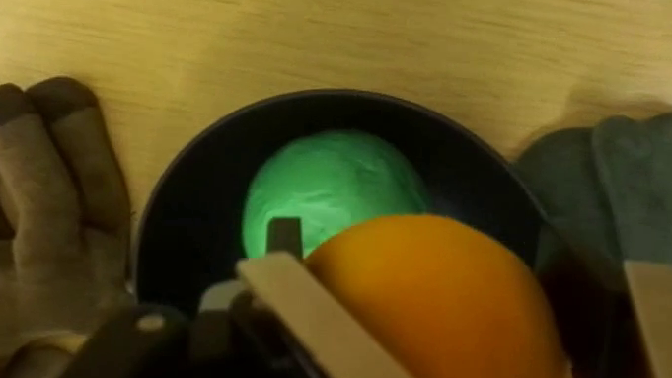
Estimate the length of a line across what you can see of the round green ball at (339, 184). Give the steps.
Real size ≈ 6.9 cm
Endpoints: (242, 217), (408, 161)
Size in pixels = sqrt((408 - 242)^2 + (217 - 161)^2) = 175 px
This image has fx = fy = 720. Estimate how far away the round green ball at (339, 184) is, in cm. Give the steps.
Distance = focal length * real size / size in pixels = 720 * 6.9 / 175 = 28.4 cm
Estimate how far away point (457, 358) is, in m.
0.12
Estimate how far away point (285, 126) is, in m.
0.29
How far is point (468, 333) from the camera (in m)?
0.13
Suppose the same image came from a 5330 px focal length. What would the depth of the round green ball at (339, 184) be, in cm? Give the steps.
Distance = focal length * real size / size in pixels = 5330 * 6.9 / 175 = 210.2 cm
